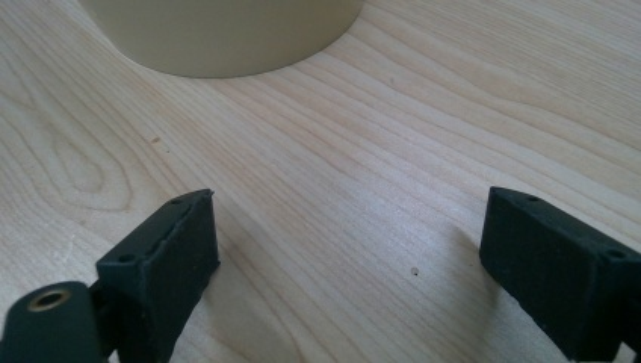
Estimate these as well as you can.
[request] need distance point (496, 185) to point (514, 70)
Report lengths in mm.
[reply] 60 mm
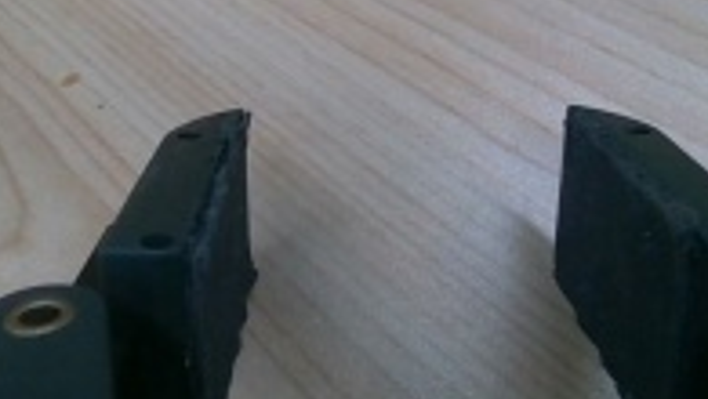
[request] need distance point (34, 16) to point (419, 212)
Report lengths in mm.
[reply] 73 mm
